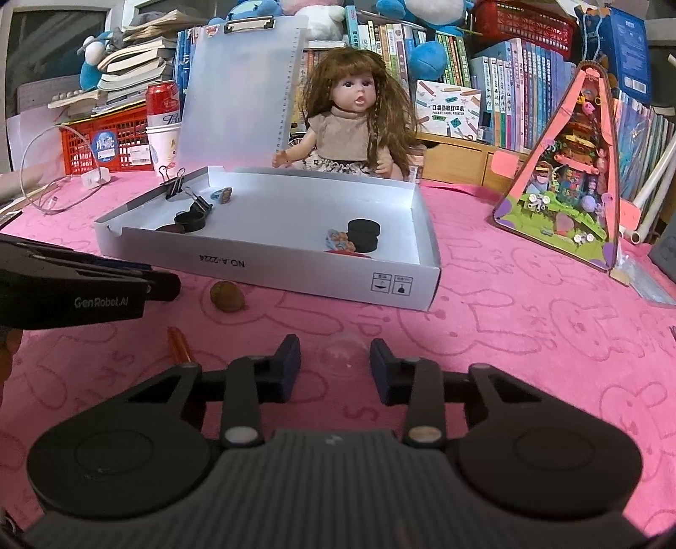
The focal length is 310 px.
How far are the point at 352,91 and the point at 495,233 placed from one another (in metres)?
0.277

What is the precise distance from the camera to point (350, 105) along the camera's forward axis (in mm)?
416

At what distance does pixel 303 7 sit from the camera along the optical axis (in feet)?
1.591

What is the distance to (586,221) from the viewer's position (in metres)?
0.294

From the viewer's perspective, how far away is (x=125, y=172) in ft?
1.848

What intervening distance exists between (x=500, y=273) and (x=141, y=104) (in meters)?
0.674

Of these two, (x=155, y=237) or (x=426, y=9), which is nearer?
(x=155, y=237)

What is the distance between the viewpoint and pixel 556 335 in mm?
193

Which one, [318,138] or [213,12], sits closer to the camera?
[318,138]

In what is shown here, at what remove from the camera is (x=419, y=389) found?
0.248 feet

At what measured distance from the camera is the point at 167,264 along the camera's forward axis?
0.231 meters

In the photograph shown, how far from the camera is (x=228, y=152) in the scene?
493mm

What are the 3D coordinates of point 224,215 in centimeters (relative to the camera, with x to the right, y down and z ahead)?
(-12.1, -5.9, 33.3)

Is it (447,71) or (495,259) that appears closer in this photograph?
(495,259)

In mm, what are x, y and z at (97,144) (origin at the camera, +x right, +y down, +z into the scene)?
(-567, -299, 554)

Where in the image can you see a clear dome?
(342, 359)

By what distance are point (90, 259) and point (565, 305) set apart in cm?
37.5

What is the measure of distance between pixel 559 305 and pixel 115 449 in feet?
0.996
